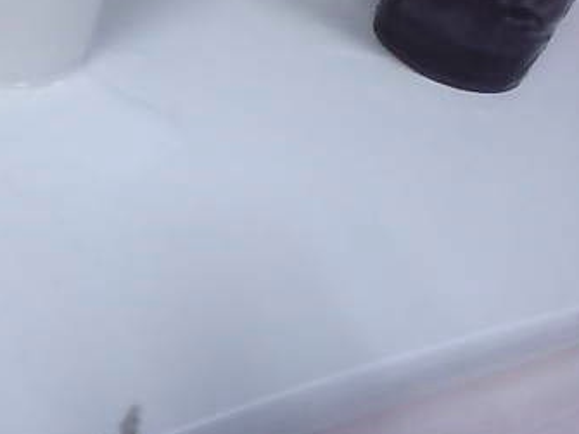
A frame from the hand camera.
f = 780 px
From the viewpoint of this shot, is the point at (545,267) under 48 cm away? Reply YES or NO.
YES
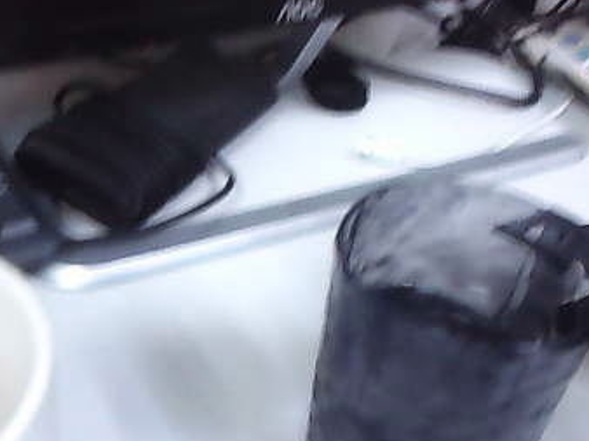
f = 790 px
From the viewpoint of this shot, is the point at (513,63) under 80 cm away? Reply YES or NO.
YES
